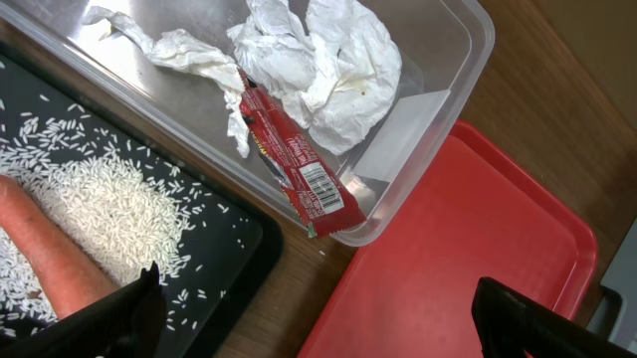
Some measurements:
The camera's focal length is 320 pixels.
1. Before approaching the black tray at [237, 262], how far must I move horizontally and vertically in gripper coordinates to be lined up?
Left 7 centimeters, down 11 centimeters
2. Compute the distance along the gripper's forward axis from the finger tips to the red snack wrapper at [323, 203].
About 9 centimeters
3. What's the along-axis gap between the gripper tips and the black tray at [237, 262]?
About 15 centimeters
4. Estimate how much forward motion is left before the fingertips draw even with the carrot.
About 9 centimeters
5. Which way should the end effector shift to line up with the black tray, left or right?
Left
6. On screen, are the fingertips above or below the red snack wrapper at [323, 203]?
Below
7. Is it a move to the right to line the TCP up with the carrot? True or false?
False
